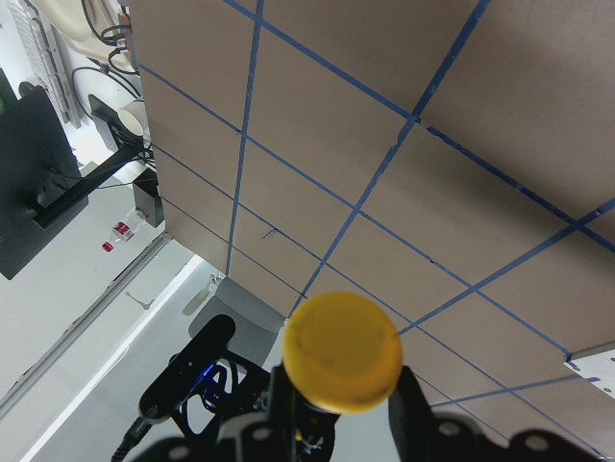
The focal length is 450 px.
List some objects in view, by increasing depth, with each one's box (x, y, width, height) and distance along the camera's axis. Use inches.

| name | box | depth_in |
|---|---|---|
| black monitor | [0, 87, 87, 192] | 40.9 |
| plastic bottle | [102, 209, 43, 43] | 53.9 |

